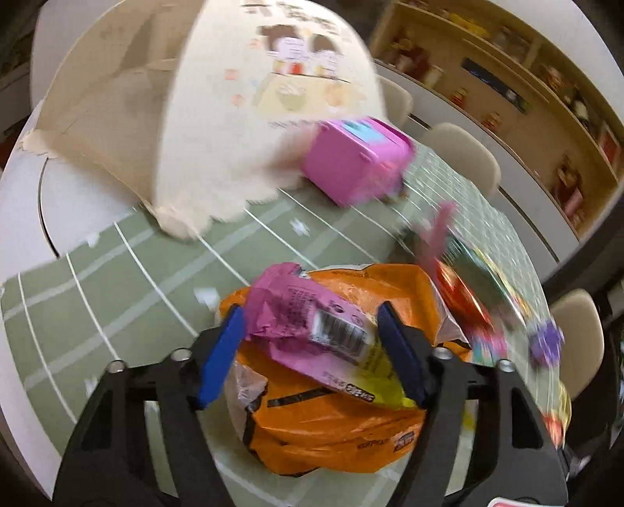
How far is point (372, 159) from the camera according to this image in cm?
19.5

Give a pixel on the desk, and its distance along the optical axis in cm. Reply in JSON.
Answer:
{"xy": [117, 281], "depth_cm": 12.1}

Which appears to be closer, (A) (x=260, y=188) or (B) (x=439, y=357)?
(B) (x=439, y=357)

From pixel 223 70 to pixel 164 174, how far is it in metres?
0.102

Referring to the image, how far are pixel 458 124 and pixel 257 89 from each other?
4.023 feet

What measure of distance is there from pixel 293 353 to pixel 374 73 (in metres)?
0.386

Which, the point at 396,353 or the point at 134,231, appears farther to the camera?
the point at 134,231

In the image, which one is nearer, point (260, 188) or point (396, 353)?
point (396, 353)

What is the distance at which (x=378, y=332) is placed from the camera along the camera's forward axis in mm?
101

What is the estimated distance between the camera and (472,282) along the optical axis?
17.5 cm

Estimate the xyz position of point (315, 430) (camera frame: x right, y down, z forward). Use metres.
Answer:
(0.002, 0.075, 0.078)

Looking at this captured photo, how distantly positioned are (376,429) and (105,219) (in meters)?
0.230

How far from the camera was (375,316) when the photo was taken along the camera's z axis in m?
0.109

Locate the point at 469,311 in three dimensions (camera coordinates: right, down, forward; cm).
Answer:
(12.7, 4.9, 15.4)

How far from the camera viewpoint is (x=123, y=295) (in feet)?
0.385

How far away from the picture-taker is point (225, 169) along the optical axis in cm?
19.0

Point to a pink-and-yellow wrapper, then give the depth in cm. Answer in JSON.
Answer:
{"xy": [323, 331], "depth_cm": 9.7}

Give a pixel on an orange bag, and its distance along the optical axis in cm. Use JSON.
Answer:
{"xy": [335, 412], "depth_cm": 8.5}

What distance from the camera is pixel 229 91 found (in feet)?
0.538

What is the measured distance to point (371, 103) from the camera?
30.2 centimetres
